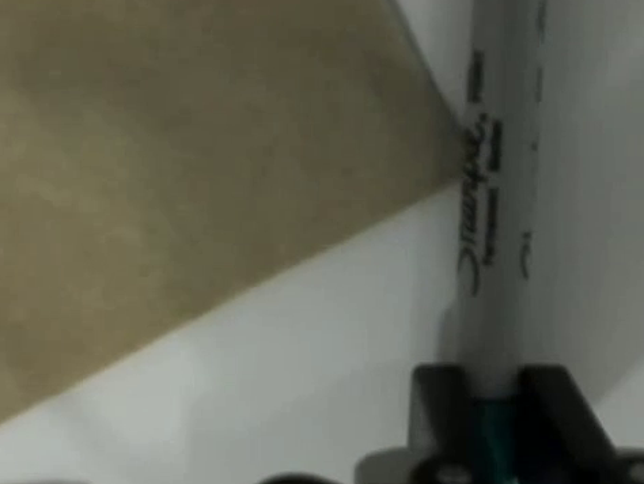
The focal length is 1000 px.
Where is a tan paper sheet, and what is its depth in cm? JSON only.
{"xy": [25, 49], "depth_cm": 15.7}
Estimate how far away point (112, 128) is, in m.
0.162
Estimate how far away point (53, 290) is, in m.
0.170
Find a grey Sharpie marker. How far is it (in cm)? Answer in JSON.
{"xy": [508, 11], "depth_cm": 15.3}
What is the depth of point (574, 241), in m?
0.170
